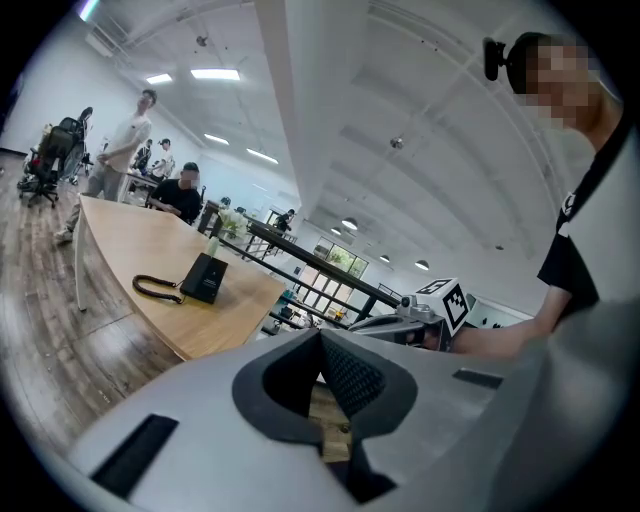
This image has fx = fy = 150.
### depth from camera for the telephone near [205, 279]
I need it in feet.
Approximately 1.5ft.

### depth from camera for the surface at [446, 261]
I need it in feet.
Approximately 14.7ft.

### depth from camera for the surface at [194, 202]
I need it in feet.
Approximately 4.8ft.

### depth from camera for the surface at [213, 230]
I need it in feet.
Approximately 3.5ft.

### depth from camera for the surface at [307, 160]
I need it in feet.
Approximately 8.4ft.

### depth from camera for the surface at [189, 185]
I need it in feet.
Approximately 4.2ft.

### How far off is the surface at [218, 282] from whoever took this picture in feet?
I'd estimate 1.6ft.

